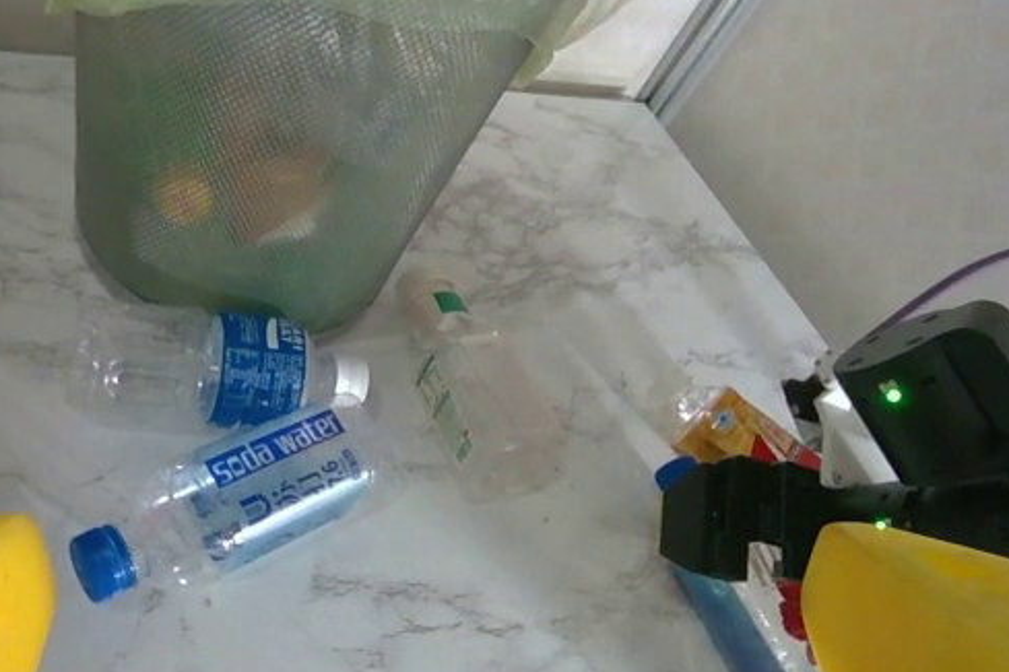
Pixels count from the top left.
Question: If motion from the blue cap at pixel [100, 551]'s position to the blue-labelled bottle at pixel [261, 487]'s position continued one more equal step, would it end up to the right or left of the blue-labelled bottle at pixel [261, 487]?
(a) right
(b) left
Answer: (a) right

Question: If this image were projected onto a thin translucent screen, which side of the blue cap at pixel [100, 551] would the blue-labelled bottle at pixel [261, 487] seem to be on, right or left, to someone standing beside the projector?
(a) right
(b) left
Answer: (a) right

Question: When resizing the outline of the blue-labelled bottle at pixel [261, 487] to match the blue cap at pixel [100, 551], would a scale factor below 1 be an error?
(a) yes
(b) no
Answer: (b) no

